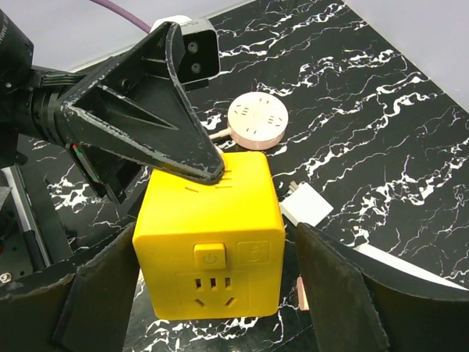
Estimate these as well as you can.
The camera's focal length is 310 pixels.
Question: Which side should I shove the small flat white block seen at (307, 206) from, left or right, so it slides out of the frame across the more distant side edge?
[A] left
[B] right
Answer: B

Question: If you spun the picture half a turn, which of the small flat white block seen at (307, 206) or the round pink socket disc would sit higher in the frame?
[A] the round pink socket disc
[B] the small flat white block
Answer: B

